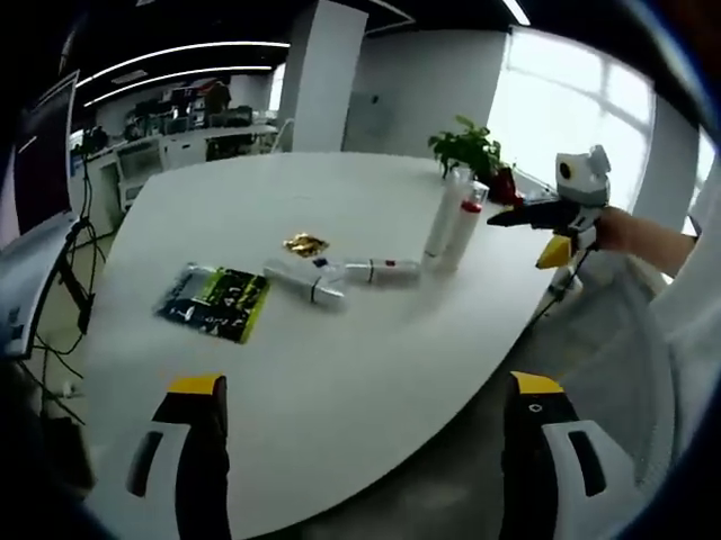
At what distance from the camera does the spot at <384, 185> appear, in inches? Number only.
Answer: 32.1
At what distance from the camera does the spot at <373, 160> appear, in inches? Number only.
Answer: 46.9
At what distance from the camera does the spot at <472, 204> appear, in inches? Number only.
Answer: 14.6
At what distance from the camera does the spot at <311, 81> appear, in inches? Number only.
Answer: 82.6
